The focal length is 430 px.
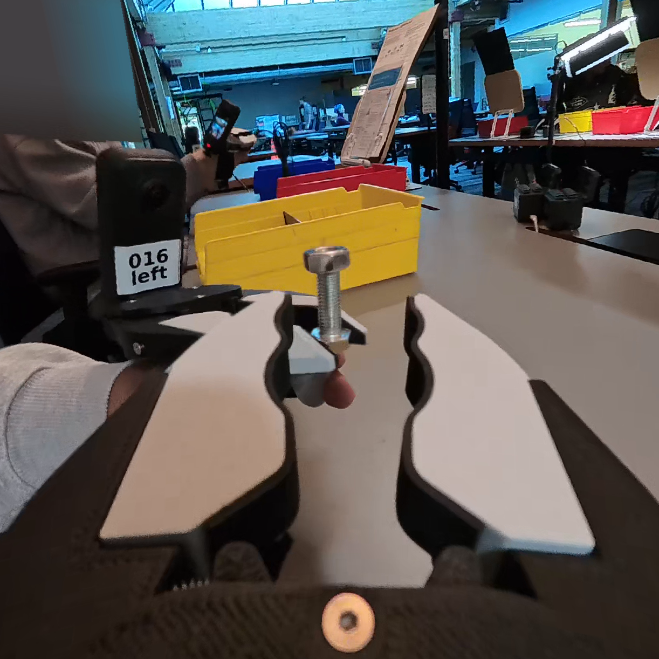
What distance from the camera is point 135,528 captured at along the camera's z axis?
66mm

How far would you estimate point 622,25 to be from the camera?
5.768 feet

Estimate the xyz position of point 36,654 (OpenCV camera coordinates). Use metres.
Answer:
(-0.033, 0.038, 0.053)

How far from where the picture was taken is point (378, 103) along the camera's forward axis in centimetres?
132.2

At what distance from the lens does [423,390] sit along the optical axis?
0.098 meters

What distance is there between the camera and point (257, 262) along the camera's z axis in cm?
51.8

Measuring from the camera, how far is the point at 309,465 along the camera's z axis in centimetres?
29.4

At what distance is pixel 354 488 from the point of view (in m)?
0.271

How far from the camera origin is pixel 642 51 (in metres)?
1.666

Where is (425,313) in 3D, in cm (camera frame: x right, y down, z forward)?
(2.7, -0.4, 11.6)

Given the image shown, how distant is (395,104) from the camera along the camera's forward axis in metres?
1.219

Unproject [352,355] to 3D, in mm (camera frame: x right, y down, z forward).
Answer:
(26, 24, 422)
